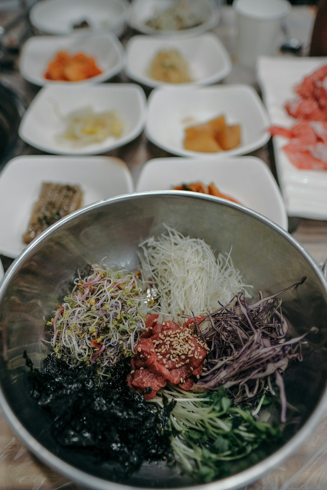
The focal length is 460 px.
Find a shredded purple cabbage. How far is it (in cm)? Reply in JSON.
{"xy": [248, 347], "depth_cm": 26.5}
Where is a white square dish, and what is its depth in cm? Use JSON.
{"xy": [224, 177], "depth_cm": 40.4}
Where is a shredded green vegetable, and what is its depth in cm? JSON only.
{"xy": [212, 431], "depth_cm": 24.8}
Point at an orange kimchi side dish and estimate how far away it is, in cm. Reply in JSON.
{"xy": [204, 190], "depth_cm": 37.2}
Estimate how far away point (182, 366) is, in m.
0.272
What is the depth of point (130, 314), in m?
0.287
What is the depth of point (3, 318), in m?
0.253
